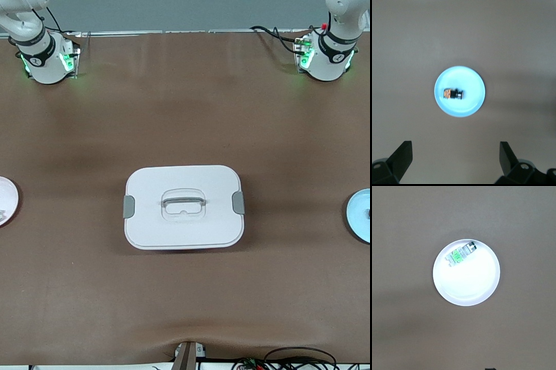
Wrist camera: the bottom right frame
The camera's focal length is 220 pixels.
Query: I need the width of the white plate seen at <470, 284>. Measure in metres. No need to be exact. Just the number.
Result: 0.19
